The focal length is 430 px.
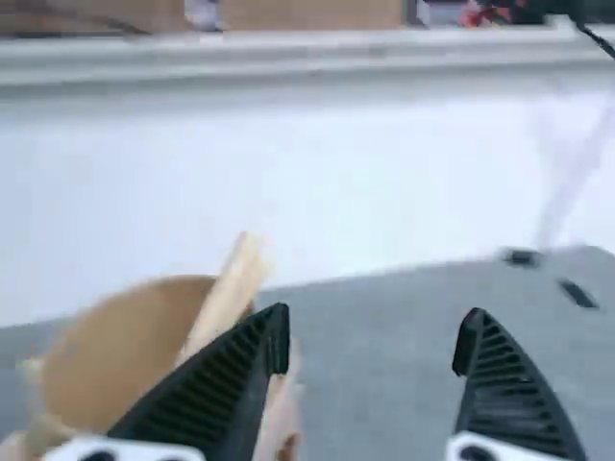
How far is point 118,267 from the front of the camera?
0.451m

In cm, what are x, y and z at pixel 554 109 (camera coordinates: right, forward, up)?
(26.4, 48.4, 13.6)

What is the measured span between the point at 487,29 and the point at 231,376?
43.1 cm

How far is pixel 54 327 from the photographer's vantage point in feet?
1.498

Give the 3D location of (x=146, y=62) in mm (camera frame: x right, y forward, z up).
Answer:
(-141, 360, 140)

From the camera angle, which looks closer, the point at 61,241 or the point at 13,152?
the point at 13,152

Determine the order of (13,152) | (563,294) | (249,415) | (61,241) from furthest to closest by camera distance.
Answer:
1. (563,294)
2. (61,241)
3. (13,152)
4. (249,415)

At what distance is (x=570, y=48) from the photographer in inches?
17.04

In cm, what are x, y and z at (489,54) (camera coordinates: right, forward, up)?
(16.5, 41.7, 17.0)

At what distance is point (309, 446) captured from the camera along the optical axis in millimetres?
315

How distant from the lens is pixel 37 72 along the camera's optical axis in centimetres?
35.3

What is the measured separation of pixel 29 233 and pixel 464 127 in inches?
17.90

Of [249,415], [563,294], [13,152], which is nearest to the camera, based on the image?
[249,415]

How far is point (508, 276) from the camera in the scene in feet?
1.674

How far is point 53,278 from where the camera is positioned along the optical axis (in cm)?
44.1

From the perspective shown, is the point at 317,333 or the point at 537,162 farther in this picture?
the point at 537,162

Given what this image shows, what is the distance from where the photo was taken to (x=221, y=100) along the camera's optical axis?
1.337ft

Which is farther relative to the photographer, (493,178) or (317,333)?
(493,178)

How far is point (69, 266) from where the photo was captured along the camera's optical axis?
0.440 meters

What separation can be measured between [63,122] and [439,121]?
0.363 m

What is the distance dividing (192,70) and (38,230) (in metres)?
0.218

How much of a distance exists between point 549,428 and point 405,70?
0.405 meters

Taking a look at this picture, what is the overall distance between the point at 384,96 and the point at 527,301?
0.866 ft
